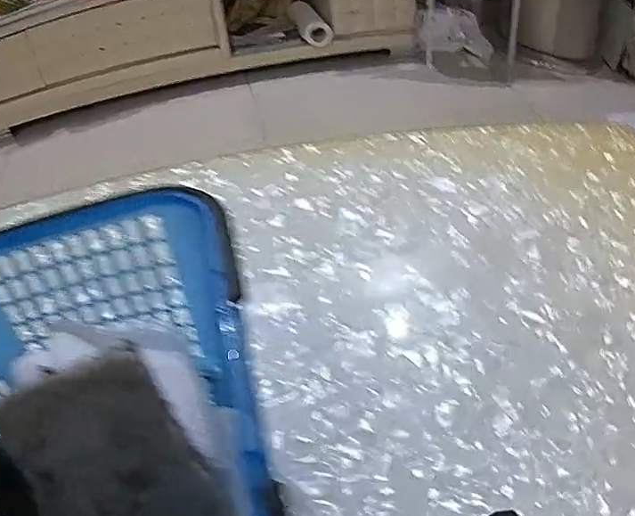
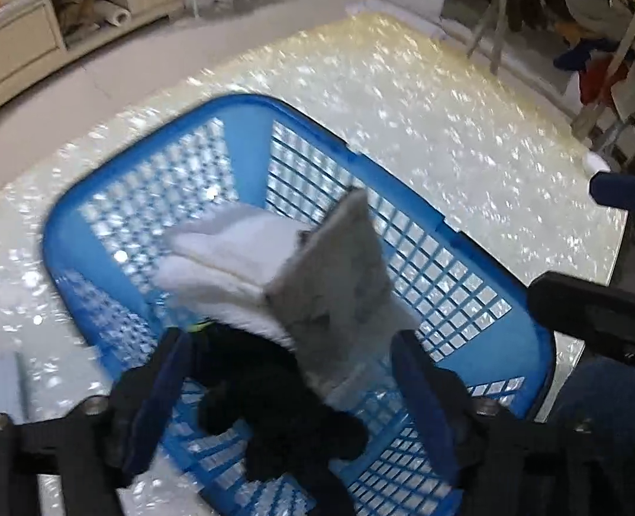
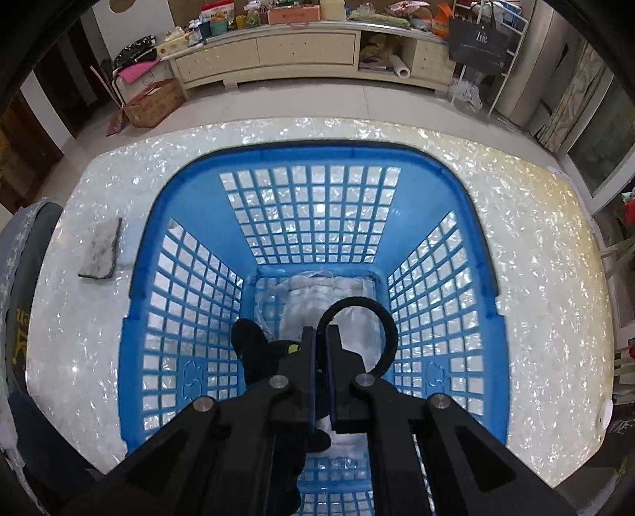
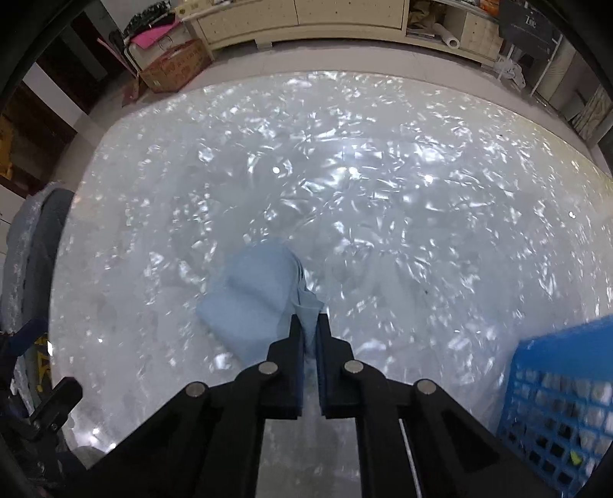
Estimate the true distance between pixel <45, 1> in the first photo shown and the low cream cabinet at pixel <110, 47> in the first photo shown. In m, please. 0.250
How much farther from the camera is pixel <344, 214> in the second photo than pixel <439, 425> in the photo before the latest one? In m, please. 0.100
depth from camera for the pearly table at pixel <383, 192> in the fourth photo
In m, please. 0.150
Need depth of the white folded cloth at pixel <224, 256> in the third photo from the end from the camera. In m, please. 0.193
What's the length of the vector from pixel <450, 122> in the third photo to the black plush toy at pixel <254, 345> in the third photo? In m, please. 1.450
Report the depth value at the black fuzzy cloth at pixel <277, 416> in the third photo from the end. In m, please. 0.164
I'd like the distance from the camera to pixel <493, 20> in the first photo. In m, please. 1.776
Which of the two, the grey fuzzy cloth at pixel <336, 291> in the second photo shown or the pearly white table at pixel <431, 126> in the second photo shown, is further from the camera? pearly white table
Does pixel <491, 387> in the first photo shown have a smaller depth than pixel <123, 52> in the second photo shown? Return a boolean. true
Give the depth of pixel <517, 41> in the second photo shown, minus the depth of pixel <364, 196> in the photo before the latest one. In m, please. 1.329
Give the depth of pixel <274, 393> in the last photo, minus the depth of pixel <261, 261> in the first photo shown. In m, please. -0.386
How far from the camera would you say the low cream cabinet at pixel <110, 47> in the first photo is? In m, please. 1.464
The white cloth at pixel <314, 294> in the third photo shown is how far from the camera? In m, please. 0.215
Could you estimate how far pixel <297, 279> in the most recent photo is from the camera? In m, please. 0.136
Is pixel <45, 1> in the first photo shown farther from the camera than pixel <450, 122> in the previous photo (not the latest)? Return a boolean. true
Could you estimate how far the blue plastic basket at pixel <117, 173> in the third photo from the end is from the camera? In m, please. 0.189
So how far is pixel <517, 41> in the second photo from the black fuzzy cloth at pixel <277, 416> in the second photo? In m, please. 2.133
